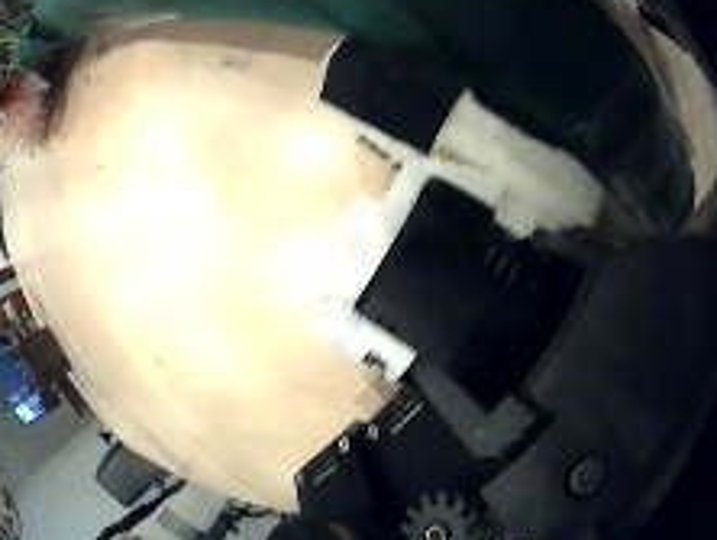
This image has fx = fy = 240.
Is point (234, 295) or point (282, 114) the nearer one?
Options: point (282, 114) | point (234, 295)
point (282, 114)

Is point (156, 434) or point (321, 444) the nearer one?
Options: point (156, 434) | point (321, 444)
point (321, 444)

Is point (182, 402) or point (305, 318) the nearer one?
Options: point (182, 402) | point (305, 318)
point (305, 318)

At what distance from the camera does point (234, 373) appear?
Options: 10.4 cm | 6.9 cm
10.4 cm

